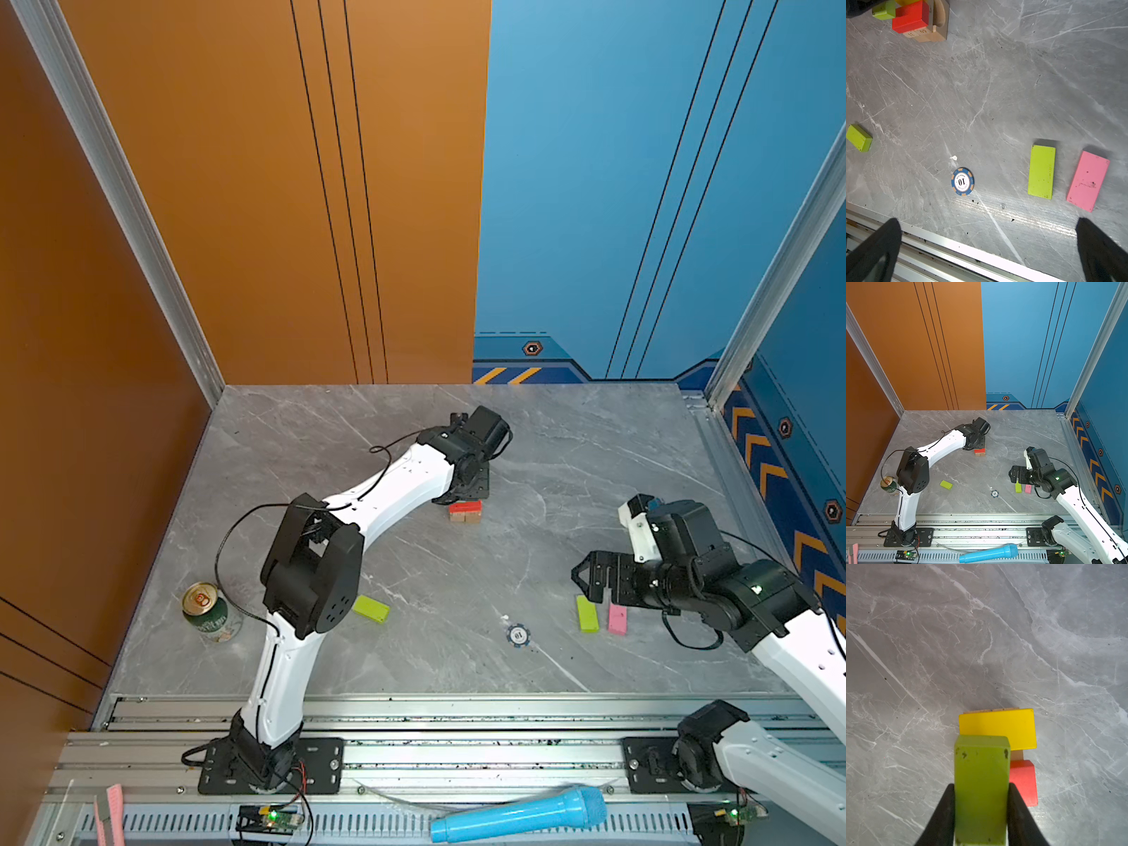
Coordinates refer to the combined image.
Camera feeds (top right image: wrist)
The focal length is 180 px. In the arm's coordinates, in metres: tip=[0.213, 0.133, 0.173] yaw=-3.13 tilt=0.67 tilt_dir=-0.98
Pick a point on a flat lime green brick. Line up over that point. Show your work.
Flat lime green brick: at (1041, 175)
Going straight down, the gripper lands at: (1031, 176)
Offset right in the image ≈ 0.012 m
Offset up in the image ≈ 0.002 m
Image right, in the arm's axes = (cos(yaw), sin(yaw)) = (cos(-3.13), sin(-3.13)) = (-1.000, -0.012)
Image up, in the arm's axes = (-sin(yaw), cos(yaw)) = (0.012, -1.000)
Move = offset right × image right + offset up × image up = 0.012 × (-1.000, -0.012) + 0.002 × (0.012, -1.000) = (-0.012, -0.002) m
Target = tip + move = (0.213, 0.133) + (-0.012, -0.002) = (0.201, 0.131) m
Distance to move = √((-0.012)² + (-0.002)²) = 0.012 m
Lined up before moving (within 0.02 m)? 0.012 < 0.02, so yes
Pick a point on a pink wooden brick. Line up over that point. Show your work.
Pink wooden brick: at (1087, 180)
Going straight down, the gripper lands at: (1031, 176)
Offset right in the image ≈ 0.064 m
Offset up in the image ≈ -0.001 m
Image right, in the arm's axes = (cos(yaw), sin(yaw)) = (cos(-3.13), sin(-3.13)) = (-1.000, -0.012)
Image up, in the arm's axes = (-sin(yaw), cos(yaw)) = (0.012, -1.000)
Move = offset right × image right + offset up × image up = 0.064 × (-1.000, -0.012) + (-0.001) × (0.012, -1.000) = (-0.064, 0.000) m
Target = tip + move = (0.213, 0.133) + (-0.064, 0.000) = (0.149, 0.133) m
Distance to move = √((-0.064)² + 0.000²) = 0.064 m
Lined up before moving (within 0.02 m)? 0.064 ≥ 0.02, so no
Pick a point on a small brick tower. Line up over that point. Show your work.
Small brick tower: at (918, 15)
Going straight down, the gripper lands at: (1031, 176)
Offset right in the image ≈ -0.148 m
Offset up in the image ≈ 0.213 m
Image right, in the arm's axes = (cos(yaw), sin(yaw)) = (cos(-3.13), sin(-3.13)) = (-1.000, -0.012)
Image up, in the arm's axes = (-sin(yaw), cos(yaw)) = (0.012, -1.000)
Move = offset right × image right + offset up × image up = -0.148 × (-1.000, -0.012) + 0.213 × (0.012, -1.000) = (0.151, -0.211) m
Target = tip + move = (0.213, 0.133) + (0.151, -0.211) = (0.364, -0.078) m
Distance to move = √(0.151² + (-0.211)²) = 0.259 m
Lined up before moving (within 0.02 m)? 0.259 ≥ 0.02, so no
